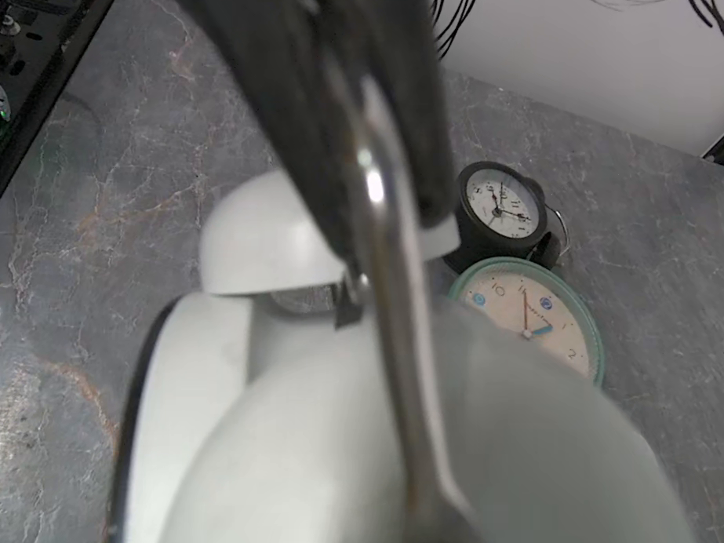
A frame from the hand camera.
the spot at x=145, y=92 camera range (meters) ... 0.443
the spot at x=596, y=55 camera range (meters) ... 0.624
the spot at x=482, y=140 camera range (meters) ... 0.532
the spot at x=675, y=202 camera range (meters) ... 0.571
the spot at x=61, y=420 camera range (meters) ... 0.295
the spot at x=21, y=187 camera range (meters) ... 0.368
